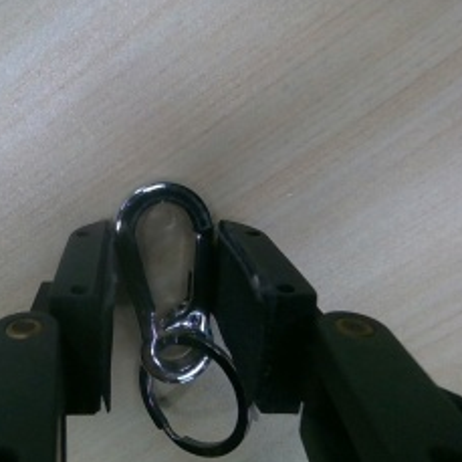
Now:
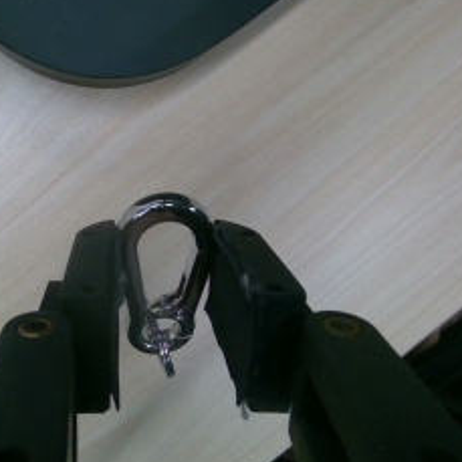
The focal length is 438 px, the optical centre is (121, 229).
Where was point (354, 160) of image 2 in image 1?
out of view
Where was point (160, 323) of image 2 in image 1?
moved
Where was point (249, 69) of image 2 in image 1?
out of view
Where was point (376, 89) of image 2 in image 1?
out of view
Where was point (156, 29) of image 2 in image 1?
out of view
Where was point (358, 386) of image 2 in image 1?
on the gripper
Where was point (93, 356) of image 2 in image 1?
on the gripper
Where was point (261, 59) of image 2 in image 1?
out of view
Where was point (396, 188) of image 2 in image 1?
out of view
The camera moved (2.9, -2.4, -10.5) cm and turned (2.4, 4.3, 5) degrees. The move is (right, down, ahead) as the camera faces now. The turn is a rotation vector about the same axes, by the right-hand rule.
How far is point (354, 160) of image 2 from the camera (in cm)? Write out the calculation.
In image 1: out of view, so can't triangulate
Depth ≈ 21.4 cm
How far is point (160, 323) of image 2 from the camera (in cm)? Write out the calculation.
In image 1: it moved, so can't triangulate
Depth ≈ 10.9 cm
